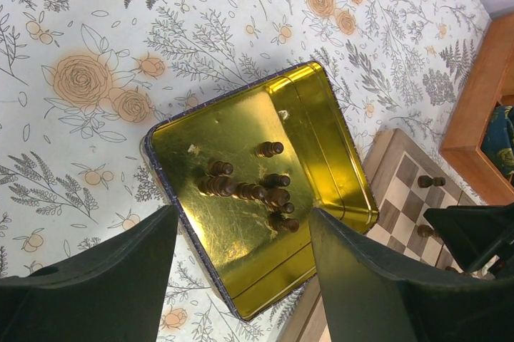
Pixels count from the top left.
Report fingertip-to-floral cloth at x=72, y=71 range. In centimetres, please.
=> ~18.8 cm
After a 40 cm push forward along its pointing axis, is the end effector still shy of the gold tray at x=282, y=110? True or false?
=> False
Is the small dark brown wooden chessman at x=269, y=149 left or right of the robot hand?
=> Right
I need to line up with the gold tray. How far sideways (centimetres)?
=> 3.5 cm right
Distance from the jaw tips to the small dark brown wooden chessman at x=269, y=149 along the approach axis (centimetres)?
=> ~12.4 cm
